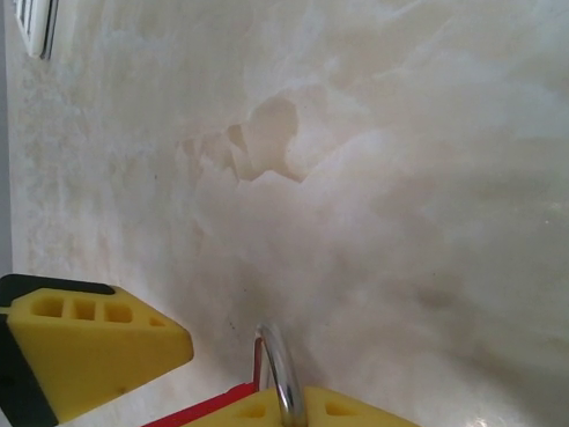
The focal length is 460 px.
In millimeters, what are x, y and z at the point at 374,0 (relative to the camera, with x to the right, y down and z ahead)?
(23, -54, 119)

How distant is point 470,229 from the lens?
9.9cm

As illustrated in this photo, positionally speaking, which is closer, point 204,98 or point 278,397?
point 278,397

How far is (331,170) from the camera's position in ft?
0.433

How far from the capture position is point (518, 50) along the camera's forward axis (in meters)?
0.091

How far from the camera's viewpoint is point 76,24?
0.319 metres

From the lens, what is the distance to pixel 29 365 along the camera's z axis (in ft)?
0.503

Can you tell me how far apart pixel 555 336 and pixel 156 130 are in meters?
0.189

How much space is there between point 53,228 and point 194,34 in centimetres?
27.0

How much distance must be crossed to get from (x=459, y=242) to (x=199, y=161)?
4.72 inches

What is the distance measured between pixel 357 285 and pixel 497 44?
66 mm

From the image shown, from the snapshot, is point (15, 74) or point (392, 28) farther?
point (15, 74)

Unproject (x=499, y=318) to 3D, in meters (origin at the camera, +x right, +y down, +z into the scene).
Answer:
(0.045, 0.022, 0.094)

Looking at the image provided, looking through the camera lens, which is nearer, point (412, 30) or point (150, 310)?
point (412, 30)

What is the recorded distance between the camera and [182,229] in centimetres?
20.5

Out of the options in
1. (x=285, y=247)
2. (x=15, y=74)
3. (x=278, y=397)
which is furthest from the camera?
(x=15, y=74)

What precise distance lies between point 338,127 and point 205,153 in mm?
75

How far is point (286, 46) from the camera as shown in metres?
0.146

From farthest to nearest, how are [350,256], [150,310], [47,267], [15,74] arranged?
[15,74] → [47,267] → [150,310] → [350,256]

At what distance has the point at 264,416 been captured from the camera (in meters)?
0.077

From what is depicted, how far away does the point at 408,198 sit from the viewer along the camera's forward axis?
11.2cm

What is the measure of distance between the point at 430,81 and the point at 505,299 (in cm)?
5.2

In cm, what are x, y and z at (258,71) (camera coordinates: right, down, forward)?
(-0.9, -4.8, 15.8)
